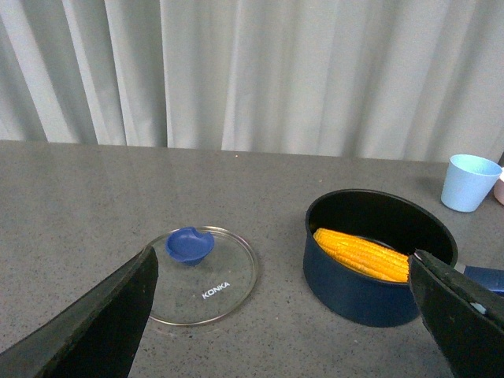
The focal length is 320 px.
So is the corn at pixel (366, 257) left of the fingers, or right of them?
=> Right.
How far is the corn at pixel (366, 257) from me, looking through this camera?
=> 36.4 centimeters.
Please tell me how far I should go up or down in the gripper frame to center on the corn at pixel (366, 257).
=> Down 17.7 centimeters.
